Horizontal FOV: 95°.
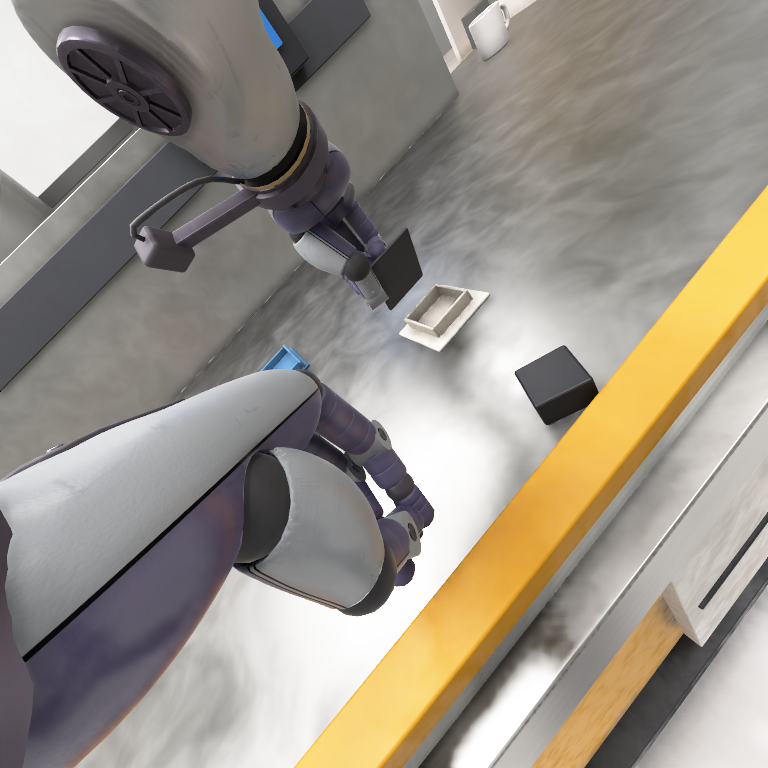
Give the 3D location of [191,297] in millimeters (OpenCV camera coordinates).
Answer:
(-402, -181, 732)

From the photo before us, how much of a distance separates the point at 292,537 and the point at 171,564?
28 mm

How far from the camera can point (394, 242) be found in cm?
30.6

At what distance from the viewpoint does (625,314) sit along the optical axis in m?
0.225

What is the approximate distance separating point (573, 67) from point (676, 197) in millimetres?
432

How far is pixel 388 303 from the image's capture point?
34.9 centimetres

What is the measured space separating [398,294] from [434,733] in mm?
319

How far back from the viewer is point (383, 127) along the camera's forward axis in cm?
79.9

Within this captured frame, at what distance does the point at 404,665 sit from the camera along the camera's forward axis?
6.52 inches

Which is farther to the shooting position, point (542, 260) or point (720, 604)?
point (720, 604)

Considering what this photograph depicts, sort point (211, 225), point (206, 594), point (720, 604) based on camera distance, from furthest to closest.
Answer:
point (720, 604) → point (211, 225) → point (206, 594)

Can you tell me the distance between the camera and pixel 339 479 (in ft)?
0.299

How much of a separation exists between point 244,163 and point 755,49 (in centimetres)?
44.3

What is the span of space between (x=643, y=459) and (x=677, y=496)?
33 mm

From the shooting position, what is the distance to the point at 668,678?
0.656m

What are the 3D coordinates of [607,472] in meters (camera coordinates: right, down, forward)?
(0.103, 0.041, 0.162)

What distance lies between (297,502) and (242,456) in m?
0.016

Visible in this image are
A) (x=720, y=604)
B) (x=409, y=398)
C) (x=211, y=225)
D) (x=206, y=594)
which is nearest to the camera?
(x=206, y=594)

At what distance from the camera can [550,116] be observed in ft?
1.540

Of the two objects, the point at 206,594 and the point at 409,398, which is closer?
the point at 206,594

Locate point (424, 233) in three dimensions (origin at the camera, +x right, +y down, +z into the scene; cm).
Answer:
(5.7, -21.2, 49.3)

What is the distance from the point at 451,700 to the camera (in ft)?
0.522

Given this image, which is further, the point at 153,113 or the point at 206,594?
the point at 153,113
